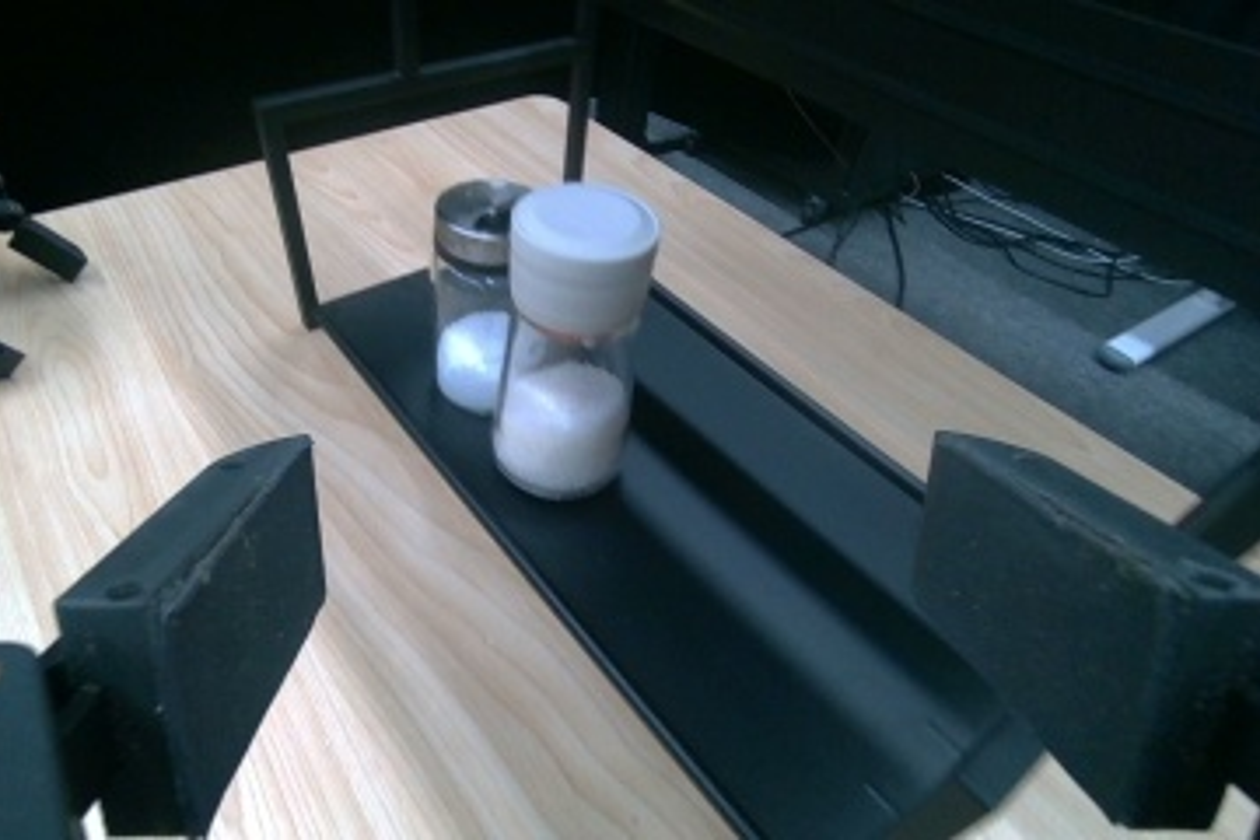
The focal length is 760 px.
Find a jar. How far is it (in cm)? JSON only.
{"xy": [582, 232], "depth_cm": 27.8}
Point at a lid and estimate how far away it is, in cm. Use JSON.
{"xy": [474, 204], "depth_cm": 34.8}
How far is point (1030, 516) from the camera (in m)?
0.077
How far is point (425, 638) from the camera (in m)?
0.322
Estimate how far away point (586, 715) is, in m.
0.304
